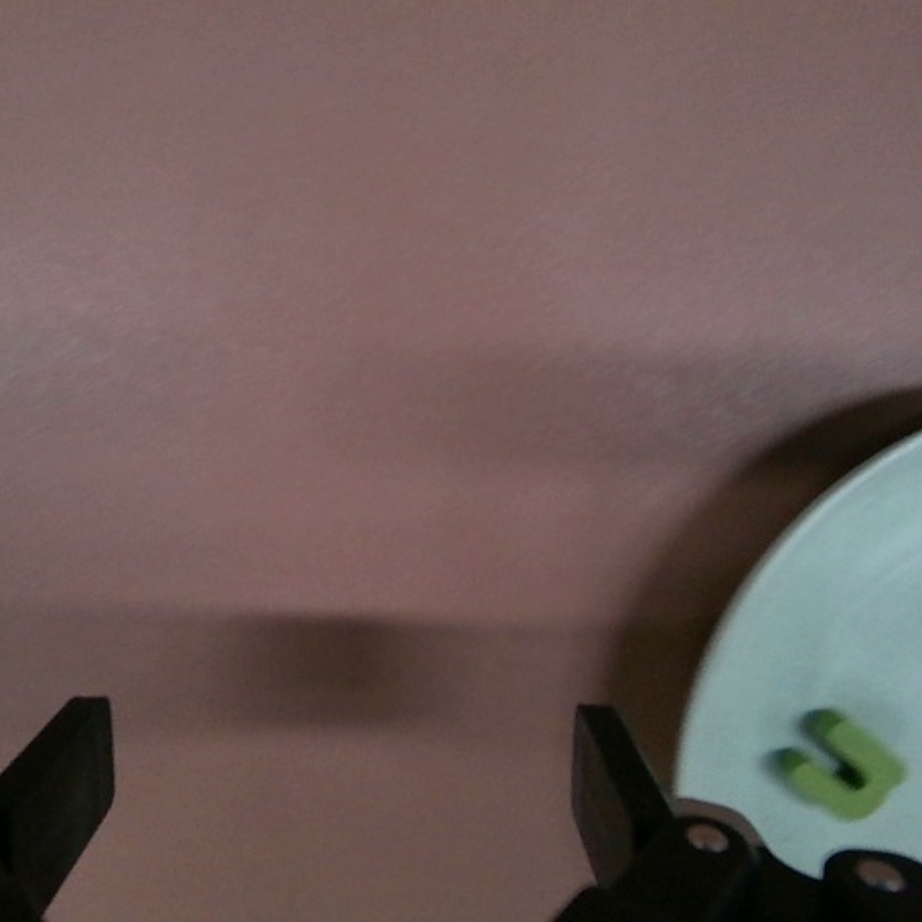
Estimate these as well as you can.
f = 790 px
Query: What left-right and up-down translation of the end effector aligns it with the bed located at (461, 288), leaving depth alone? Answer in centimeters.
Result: Not found.
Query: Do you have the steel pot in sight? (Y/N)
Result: N.
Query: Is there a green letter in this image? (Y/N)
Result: Y.
